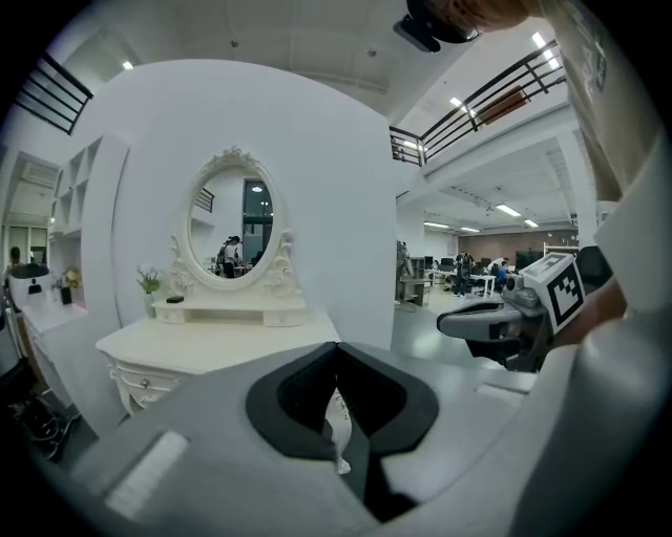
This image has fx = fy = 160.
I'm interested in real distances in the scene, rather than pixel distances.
Q: Tell me how far it is between the spot at pixel column 432, row 232 and the spot at pixel column 312, row 334.
A: 500.4 centimeters
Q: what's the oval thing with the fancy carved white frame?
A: a mirror
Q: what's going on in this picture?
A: a gripper is in front of a white vanity table with an ornate oval mirror, with a big open office space in the background.
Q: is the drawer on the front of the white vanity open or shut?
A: shut
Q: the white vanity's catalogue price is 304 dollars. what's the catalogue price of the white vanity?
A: 304 dollars
